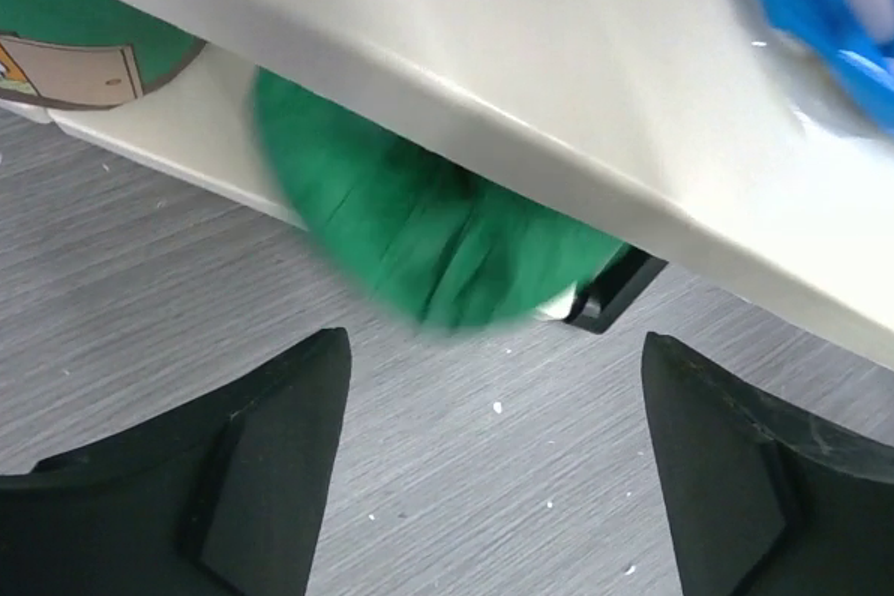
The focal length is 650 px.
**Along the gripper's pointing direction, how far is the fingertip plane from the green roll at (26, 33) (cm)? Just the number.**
7.2

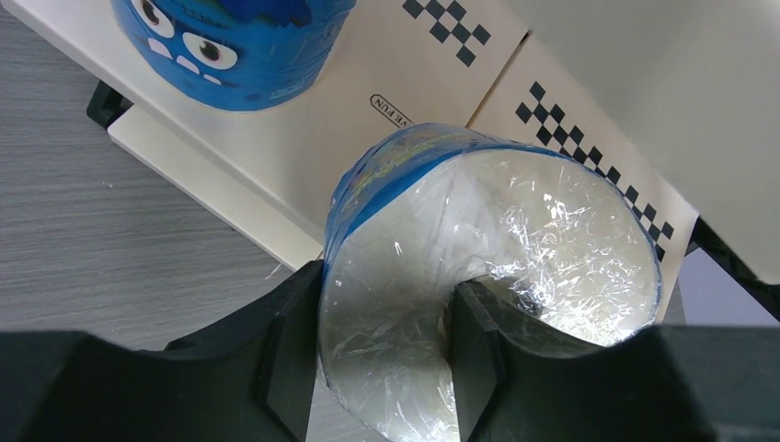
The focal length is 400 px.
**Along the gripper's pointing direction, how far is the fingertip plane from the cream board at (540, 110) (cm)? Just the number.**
17.7

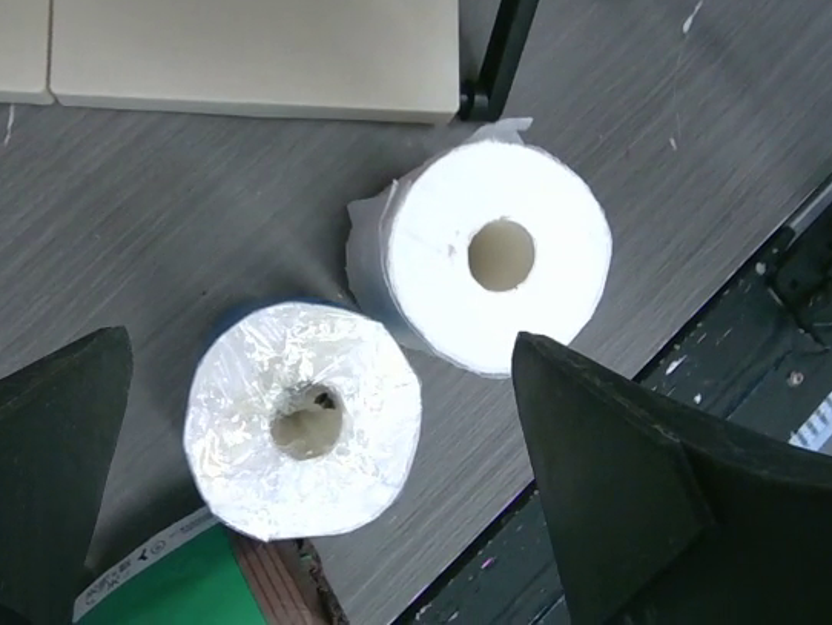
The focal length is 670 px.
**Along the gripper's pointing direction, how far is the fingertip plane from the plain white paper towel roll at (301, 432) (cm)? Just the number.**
5.2

